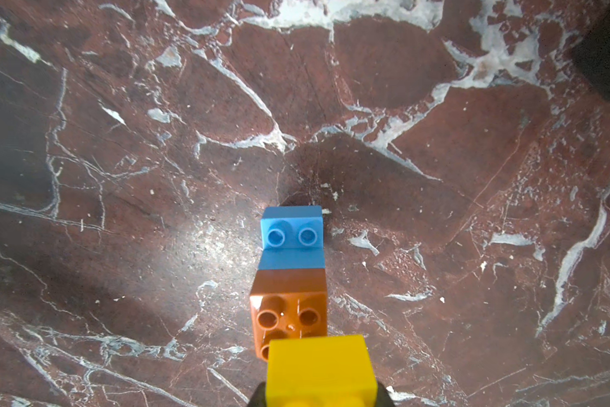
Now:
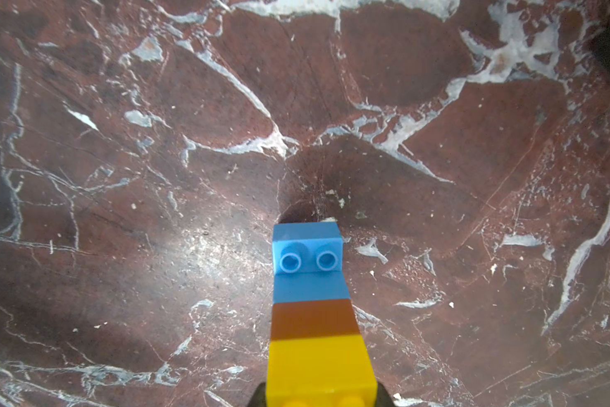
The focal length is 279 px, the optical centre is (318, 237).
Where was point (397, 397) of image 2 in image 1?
[390, 390]
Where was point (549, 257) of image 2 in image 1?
[539, 257]
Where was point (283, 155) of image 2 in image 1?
[282, 150]
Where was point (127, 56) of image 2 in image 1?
[152, 62]
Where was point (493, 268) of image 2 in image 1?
[483, 265]
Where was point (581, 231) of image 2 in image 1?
[572, 233]
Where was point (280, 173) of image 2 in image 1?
[279, 166]
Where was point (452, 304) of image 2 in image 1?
[443, 299]
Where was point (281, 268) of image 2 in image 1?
[267, 243]
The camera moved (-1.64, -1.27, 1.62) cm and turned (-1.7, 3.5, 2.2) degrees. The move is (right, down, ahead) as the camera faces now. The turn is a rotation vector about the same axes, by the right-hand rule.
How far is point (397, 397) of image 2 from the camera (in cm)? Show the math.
In image 1: (390, 390)
Lens distortion: small, but non-square pixels can throw off triangulation
Depth by eye ≈ 26.1 cm
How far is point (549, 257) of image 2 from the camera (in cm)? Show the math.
In image 1: (539, 257)
Lens distortion: small
With the camera's turn undone = (539, 257) rotated by (1.7, -3.5, -2.2) degrees = (513, 240)
Shift in x = 513 - 549 = -36 px
Pixels from centre = 513 - 318 = 195 px
Depth = (focal length · move right - pixels from centre · move ahead) / shift = (279 · (-1.64) - 195 · 1.62) / (-36) = (-457.56 - 315.9) / (-36) = -773.46 / (-36) = 21.5 cm
